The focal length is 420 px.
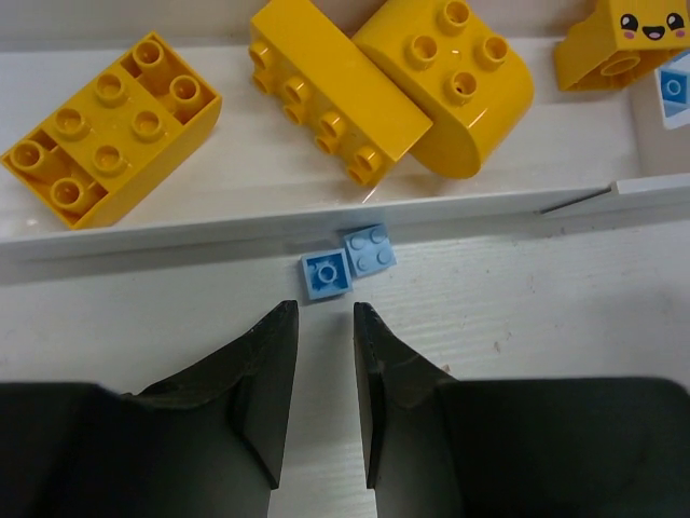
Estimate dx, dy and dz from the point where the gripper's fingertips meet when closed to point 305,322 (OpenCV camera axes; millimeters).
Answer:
(-10, 5, 8)

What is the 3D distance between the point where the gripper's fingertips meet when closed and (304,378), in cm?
2.8

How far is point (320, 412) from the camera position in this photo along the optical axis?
6.13 inches

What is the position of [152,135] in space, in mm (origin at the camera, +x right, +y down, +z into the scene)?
(-60, -40, 128)

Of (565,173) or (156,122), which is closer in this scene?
(156,122)

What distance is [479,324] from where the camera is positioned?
0.17 metres

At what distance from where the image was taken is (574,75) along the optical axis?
16.9 cm

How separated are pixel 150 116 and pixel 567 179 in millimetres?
161

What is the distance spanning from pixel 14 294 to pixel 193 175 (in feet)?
0.24

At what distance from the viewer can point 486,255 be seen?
17.2cm

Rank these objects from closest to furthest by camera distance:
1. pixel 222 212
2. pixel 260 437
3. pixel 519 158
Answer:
pixel 260 437, pixel 222 212, pixel 519 158

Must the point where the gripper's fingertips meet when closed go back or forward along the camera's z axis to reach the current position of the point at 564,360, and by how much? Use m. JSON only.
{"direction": "forward", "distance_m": 0.024}

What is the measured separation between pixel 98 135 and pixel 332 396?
117 millimetres

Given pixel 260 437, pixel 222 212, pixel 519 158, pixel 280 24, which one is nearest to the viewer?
pixel 260 437

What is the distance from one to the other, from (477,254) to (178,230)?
113mm

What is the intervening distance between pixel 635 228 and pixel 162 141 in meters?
0.19

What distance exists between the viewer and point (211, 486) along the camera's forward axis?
63mm

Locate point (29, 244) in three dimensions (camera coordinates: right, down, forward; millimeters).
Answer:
(-90, -6, 118)

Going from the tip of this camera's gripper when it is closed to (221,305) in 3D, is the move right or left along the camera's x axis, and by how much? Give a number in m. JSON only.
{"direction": "left", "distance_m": 0.040}

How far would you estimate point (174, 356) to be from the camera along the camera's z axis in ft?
0.49

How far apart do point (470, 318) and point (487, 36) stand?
101 millimetres

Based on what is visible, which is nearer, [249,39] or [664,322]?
[249,39]

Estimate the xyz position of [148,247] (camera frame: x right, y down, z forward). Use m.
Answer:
(-0.069, -0.006, 0.146)

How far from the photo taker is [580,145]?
17.9cm

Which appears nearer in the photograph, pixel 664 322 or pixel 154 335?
pixel 154 335

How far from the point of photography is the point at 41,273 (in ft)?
0.47

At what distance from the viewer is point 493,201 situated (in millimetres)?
140
